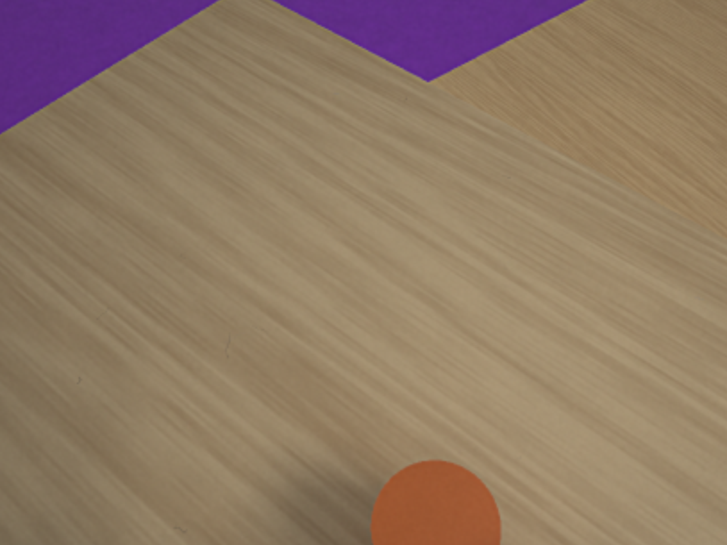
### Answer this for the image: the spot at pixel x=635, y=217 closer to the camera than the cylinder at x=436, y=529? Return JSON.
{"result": false}

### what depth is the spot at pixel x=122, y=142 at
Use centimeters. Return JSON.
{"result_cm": 34}

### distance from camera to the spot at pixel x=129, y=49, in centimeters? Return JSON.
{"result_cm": 190}

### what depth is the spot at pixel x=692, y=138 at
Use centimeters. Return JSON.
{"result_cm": 32}

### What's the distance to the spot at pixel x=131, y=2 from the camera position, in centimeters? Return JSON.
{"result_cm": 205}

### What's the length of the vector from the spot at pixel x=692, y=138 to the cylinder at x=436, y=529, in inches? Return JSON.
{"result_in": 12}

